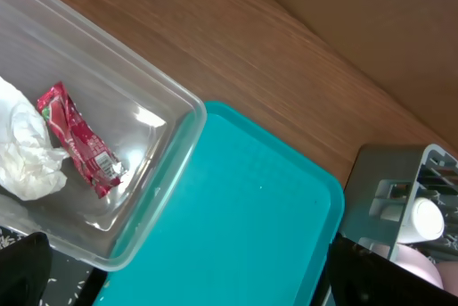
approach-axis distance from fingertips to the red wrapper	21.9 cm
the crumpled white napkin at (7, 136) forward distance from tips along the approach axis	19.6 cm
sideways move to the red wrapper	12.4 cm to the left
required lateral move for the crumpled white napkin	left
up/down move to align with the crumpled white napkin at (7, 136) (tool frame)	4.7 cm down
